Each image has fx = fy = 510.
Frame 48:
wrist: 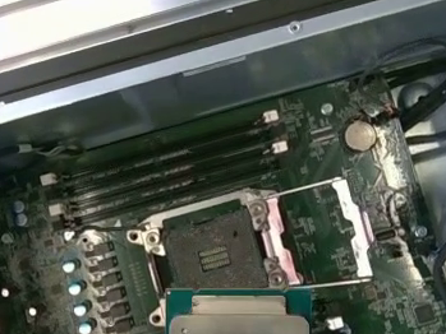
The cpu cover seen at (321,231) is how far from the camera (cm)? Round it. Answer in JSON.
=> {"result_cm": 33}
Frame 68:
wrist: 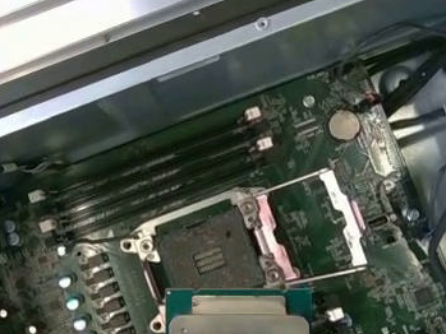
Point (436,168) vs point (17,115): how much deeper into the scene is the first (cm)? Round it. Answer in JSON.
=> {"result_cm": 16}
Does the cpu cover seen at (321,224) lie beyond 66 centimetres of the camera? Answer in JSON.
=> {"result": false}
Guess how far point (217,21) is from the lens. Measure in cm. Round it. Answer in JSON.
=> {"result_cm": 19}
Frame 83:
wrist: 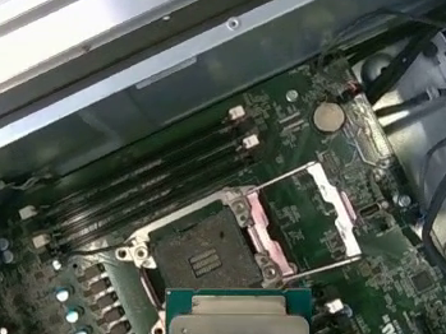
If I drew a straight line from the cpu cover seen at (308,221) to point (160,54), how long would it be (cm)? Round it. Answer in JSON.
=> {"result_cm": 18}
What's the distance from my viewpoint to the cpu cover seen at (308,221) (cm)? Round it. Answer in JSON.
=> {"result_cm": 33}
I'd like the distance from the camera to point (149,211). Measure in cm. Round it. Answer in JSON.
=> {"result_cm": 33}
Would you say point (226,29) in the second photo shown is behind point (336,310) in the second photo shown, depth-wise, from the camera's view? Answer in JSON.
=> {"result": false}
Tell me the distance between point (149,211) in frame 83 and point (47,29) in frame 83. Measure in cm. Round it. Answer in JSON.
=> {"result_cm": 16}
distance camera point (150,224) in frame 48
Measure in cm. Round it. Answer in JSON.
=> {"result_cm": 33}
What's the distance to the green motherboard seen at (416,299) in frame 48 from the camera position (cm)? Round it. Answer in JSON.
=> {"result_cm": 33}
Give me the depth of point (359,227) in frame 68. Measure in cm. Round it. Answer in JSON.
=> {"result_cm": 28}
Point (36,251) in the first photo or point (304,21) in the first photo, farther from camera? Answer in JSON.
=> {"result": "point (36,251) in the first photo"}
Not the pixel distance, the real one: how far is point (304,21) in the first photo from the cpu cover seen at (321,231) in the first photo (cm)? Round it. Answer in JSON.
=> {"result_cm": 17}
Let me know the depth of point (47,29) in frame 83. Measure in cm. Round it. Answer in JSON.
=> {"result_cm": 37}
